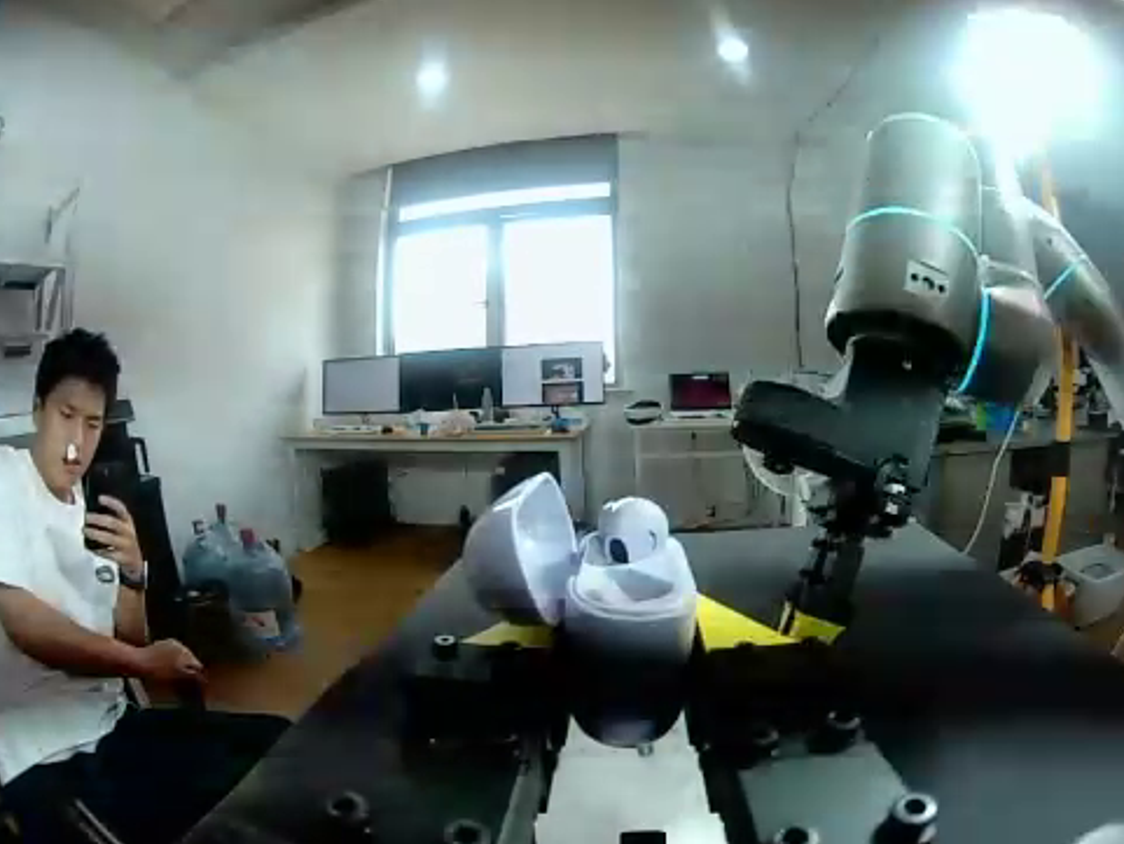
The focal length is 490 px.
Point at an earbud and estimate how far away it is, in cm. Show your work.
Location: (632, 524)
Opposite edges: (599, 531), (667, 531)
Size in the image = 667 − 599 = 68 px
True size ≈ 1.6 cm
Depth = focal length × true size ÷ size in the image = 490 × 1.6 ÷ 68 = 11.5 cm
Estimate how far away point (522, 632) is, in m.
0.100
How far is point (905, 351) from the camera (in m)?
0.242
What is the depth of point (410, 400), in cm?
260.7
